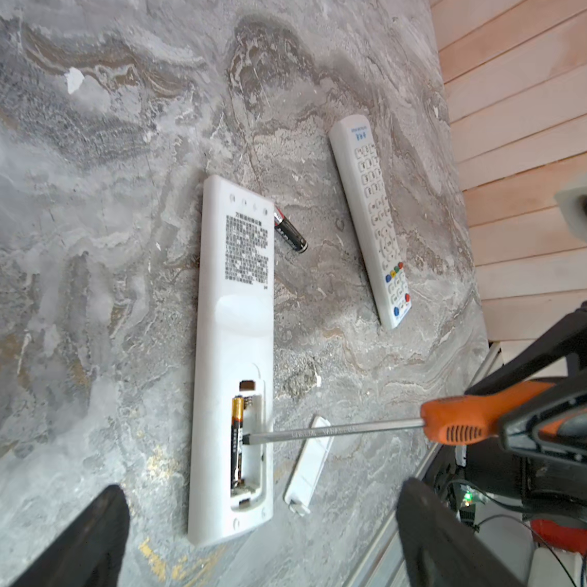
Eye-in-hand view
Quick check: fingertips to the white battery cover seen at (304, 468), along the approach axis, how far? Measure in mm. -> 106mm forward.
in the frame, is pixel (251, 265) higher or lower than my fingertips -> Pixel (251, 265) is higher in the frame.
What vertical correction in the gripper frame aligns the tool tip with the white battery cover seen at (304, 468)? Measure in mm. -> The gripper's vertical error to the white battery cover seen at (304, 468), expressed in its own frame, is 117mm down.
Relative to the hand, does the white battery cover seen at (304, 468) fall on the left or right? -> right
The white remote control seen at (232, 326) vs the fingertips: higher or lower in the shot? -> The white remote control seen at (232, 326) is higher in the shot.
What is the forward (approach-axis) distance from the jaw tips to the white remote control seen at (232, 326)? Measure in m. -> The white remote control seen at (232, 326) is 0.10m ahead.
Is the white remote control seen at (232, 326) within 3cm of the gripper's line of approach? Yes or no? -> Yes
